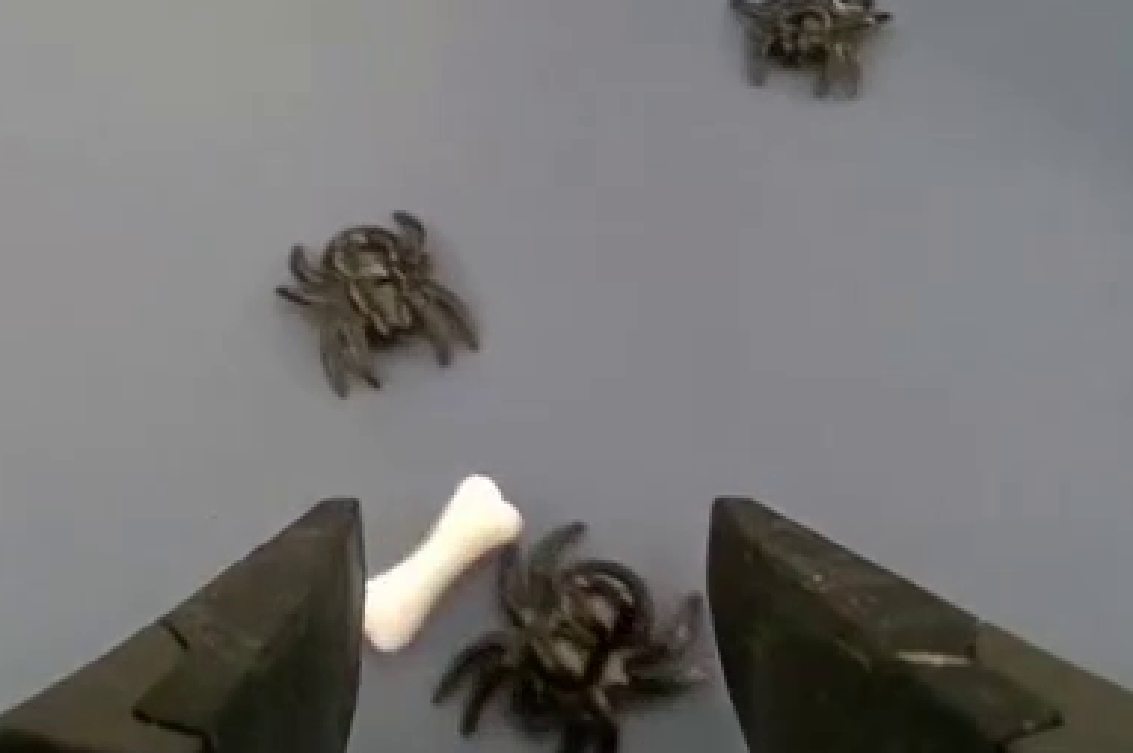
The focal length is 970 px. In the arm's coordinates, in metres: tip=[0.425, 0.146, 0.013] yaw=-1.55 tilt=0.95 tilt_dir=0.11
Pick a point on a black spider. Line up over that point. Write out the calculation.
Black spider: pixel (378, 300)
Spot straight below the gripper: (548, 590)
Error right in the image ≈ -0.023 m
Error up in the image ≈ 0.045 m
Image right, in the arm's axes = (cos(yaw), sin(yaw)) = (cos(-1.55), sin(-1.55)) = (0.021, -1.000)
Image up, in the arm's axes = (-sin(yaw), cos(yaw)) = (1.000, 0.021)
Move = error right × image right + error up × image up = -0.023 × (0.021, -1.000) + 0.045 × (1.000, 0.021) = (0.045, 0.024) m
Target = tip + move = (0.425, 0.146) + (0.045, 0.024) = (0.470, 0.170) m
Length of the move = √(0.045² + 0.024²) = 0.051 m
Lined up already (within 0.02 m)? 0.051 ≥ 0.02, so no
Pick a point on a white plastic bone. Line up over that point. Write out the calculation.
White plastic bone: pixel (476, 526)
Spot straight below the gripper: (548, 590)
Error right in the image ≈ -0.009 m
Error up in the image ≈ 0.008 m
Image right, in the arm's axes = (cos(yaw), sin(yaw)) = (cos(-1.55), sin(-1.55)) = (0.021, -1.000)
Image up, in the arm's axes = (-sin(yaw), cos(yaw)) = (1.000, 0.021)
Move = error right × image right + error up × image up = -0.009 × (0.021, -1.000) + 0.008 × (1.000, 0.021) = (0.008, 0.009) m
Target = tip + move = (0.425, 0.146) + (0.008, 0.009) = (0.433, 0.155) m
Length of the move = √(0.008² + 0.009²) = 0.012 m
Lined up already (within 0.02 m)? 0.012 < 0.02, so yes
